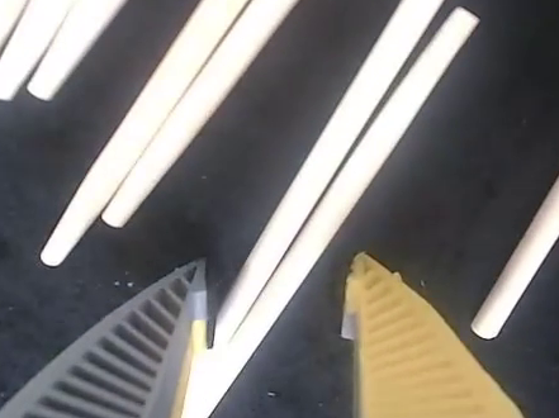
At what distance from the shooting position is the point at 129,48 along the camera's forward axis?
0.10 m

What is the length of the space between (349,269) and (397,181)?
0.073 feet

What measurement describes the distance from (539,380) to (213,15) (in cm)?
11.3

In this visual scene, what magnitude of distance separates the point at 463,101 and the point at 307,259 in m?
0.04

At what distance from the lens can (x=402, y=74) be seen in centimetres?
10.4

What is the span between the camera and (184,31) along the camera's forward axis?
0.10 metres

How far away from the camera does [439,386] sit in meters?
0.09

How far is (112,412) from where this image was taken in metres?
0.09

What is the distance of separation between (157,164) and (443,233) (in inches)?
2.37

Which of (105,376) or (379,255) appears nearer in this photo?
(105,376)

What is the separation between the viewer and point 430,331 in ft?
0.34

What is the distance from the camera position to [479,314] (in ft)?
0.43

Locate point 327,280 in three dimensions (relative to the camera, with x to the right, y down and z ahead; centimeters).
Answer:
(1.0, 1.5, 12.5)

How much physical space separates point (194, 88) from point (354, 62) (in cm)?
2.9

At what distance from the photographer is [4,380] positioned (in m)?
0.14

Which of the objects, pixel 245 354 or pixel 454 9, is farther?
pixel 245 354

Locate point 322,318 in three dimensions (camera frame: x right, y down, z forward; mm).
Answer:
(10, 25, 130)

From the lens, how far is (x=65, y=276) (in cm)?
12.2

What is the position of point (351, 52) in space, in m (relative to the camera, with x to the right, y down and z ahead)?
(0.013, -0.028, 0.102)

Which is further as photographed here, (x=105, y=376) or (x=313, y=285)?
(x=313, y=285)

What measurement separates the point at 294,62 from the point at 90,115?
39 mm
